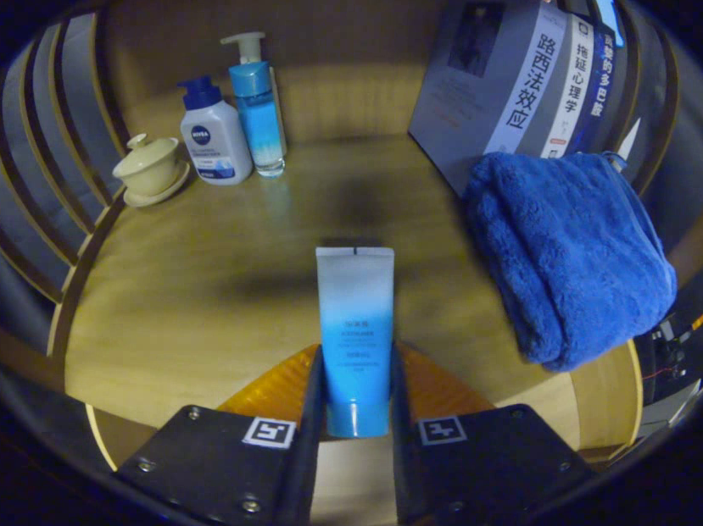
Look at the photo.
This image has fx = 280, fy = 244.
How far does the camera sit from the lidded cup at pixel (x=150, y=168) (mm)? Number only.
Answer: 215
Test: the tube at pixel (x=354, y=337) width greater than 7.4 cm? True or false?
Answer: False.
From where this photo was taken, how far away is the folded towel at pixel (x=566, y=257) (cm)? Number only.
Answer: 13.0
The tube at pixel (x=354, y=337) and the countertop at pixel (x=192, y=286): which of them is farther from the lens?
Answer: countertop
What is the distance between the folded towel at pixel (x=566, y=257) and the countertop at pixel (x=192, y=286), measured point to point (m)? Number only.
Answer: 0.257
